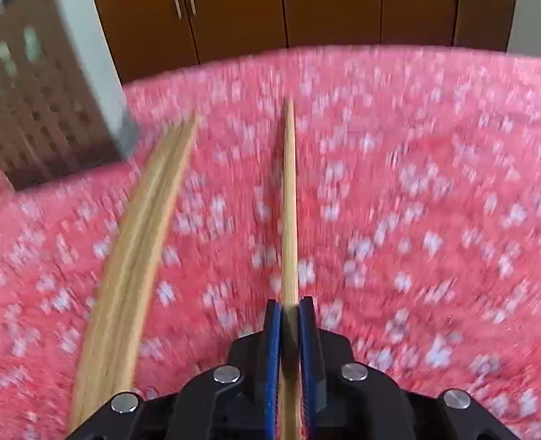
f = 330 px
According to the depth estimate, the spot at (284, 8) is 113 centimetres from the camera.
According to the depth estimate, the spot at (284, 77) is 28 centimetres from the camera.
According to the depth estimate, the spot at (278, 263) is 15 centimetres from the camera.
